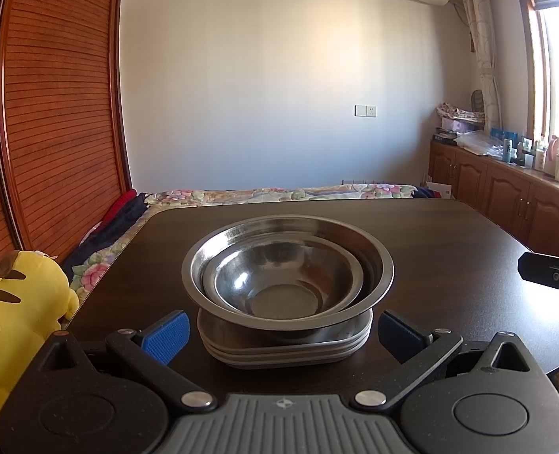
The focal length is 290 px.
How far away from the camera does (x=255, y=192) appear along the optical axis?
1538 mm

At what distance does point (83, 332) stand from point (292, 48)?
221.3 centimetres

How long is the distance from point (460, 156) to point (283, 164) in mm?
1329

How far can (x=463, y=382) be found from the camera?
0.187 feet

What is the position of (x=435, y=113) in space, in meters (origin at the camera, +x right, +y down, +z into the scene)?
(1.278, -0.967, 2.065)

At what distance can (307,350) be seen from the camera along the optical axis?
0.211 metres

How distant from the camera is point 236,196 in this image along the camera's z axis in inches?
59.59

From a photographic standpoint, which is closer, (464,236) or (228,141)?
(464,236)

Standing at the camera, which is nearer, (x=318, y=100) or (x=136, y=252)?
(x=136, y=252)

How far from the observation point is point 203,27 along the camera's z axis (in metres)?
1.809

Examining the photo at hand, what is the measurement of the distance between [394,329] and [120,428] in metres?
0.115

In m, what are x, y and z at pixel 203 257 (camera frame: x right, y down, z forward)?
(-0.070, 0.027, 0.266)

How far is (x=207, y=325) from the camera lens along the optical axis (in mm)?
238

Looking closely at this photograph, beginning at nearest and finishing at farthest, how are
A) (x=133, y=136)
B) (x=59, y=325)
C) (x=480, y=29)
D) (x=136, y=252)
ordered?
(x=136, y=252), (x=59, y=325), (x=480, y=29), (x=133, y=136)

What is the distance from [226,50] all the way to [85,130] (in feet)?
4.553

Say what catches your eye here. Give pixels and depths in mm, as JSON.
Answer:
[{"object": "stacked plates", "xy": [287, 346], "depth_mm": 210}, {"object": "dark tabletop", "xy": [441, 256], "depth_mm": 379}, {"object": "bowls", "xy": [287, 271], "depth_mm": 297}]

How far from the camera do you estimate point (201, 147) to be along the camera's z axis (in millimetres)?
2173

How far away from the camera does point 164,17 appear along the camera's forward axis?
174.1 cm
